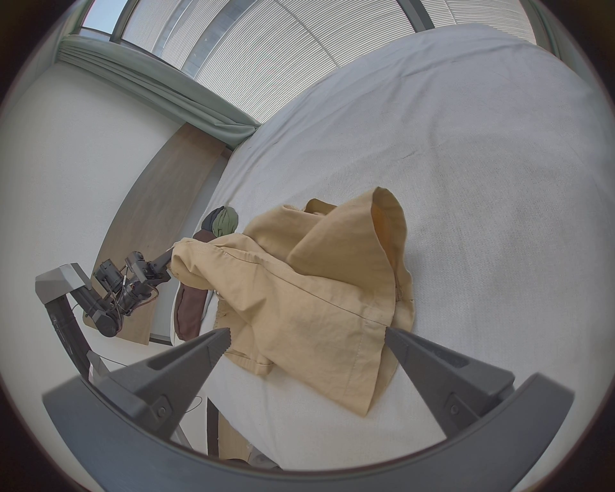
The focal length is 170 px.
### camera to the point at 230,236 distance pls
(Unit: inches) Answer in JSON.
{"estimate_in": 11.5}

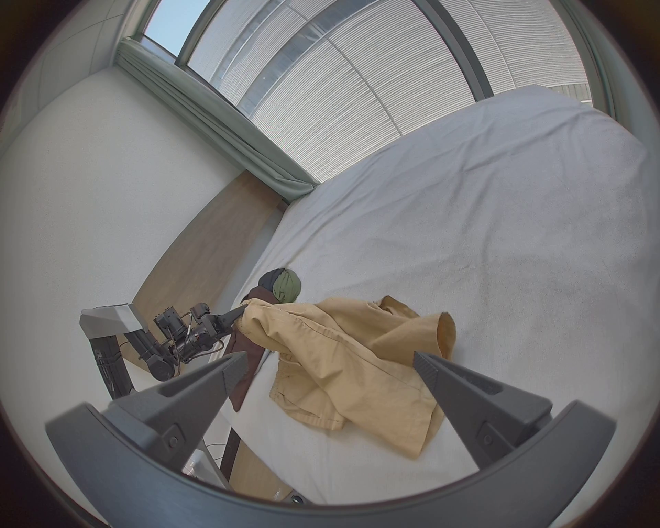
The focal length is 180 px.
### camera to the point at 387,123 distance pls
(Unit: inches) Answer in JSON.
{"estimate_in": 36.7}

